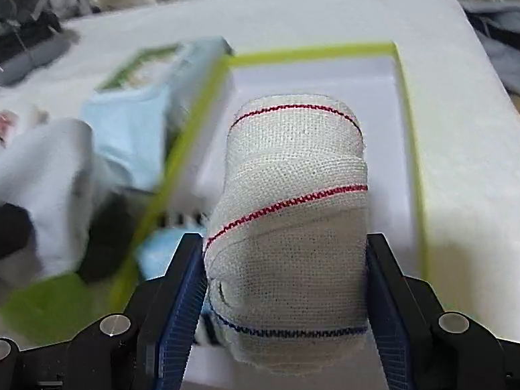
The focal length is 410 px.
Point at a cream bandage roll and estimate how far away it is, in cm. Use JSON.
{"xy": [287, 231], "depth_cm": 10.1}
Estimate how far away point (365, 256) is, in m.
0.11
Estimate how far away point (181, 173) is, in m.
0.27
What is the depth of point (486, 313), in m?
0.18
